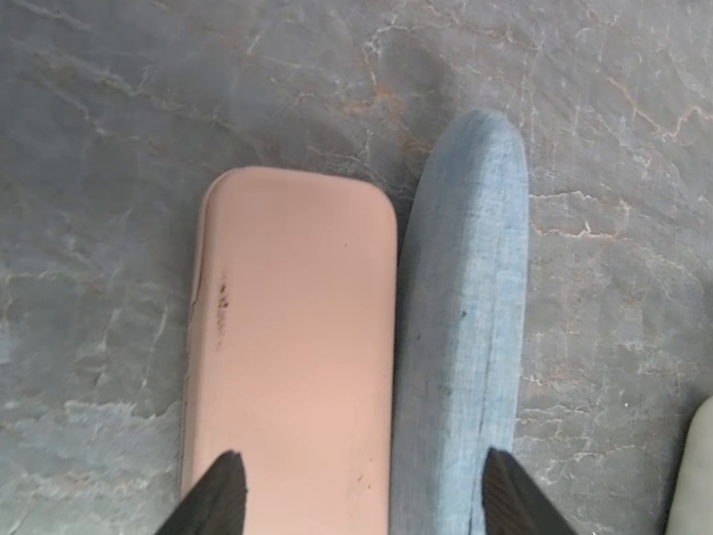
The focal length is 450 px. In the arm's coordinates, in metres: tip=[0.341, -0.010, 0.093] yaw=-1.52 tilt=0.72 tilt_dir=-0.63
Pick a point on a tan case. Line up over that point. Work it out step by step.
Tan case: at (289, 379)
Where the gripper would land: (281, 391)
Gap right in the picture: about 0.003 m
Gap up in the picture: about 0.004 m
Picture right, in the arm's axes = (cos(yaw), sin(yaw)) = (cos(-1.52), sin(-1.52)) = (0.051, -0.999)
Picture up, in the arm's axes = (-sin(yaw), cos(yaw)) = (0.999, 0.051)
Move = gap right * picture right + gap up * picture up = 0.003 * (0.051, -0.999) + 0.004 * (0.999, 0.051) = (0.004, -0.003) m
Goal = tip + move = (0.341, -0.010) + (0.004, -0.003) = (0.345, -0.013) m
Distance to move = sqrt(0.004^2 + (-0.003)^2) = 0.005 m
Lined up before moving (within 0.02 m)? 0.005 < 0.02, so yes
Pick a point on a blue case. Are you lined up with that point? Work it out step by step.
Blue case: at (461, 268)
Where the gripper would land: (281, 391)
Gap right in the picture: about 0.054 m
Gap up in the picture: about 0.037 m
Picture right, in the arm's axes = (cos(yaw), sin(yaw)) = (cos(-1.52), sin(-1.52)) = (0.051, -0.999)
Picture up, in the arm's axes = (-sin(yaw), cos(yaw)) = (0.999, 0.051)
Move = gap right * picture right + gap up * picture up = 0.054 * (0.051, -0.999) + 0.037 * (0.999, 0.051) = (0.040, -0.052) m
Goal = tip + move = (0.341, -0.010) + (0.040, -0.052) = (0.381, -0.062) m
Distance to move = sqrt(0.040^2 + (-0.052)^2) = 0.066 m
Lined up (within 0.02 m)? 0.066 >= 0.02, so no
